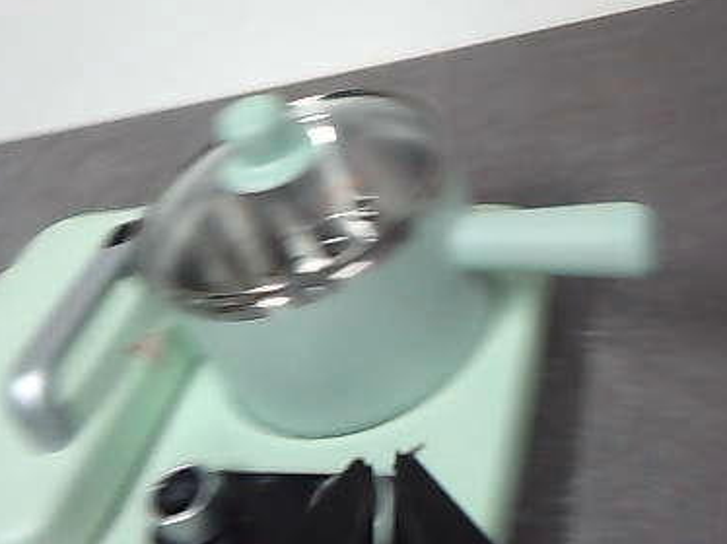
Query: If pixels are streamed from the bottom row upward, does the chrome handle arrive before the green knob?
Result: yes
Query: If the green knob should be pushed toward the chrome handle, do the fingers go on its left or right side in the camera image?
Result: right
Query: Someone behind the camera has a finger on the green knob. Should I tell them to slide it right or left to reach the chrome handle?
Result: left
Query: With scissors working down from the picture's top, which of the chrome handle or the green knob do they reach first?
Result: the green knob
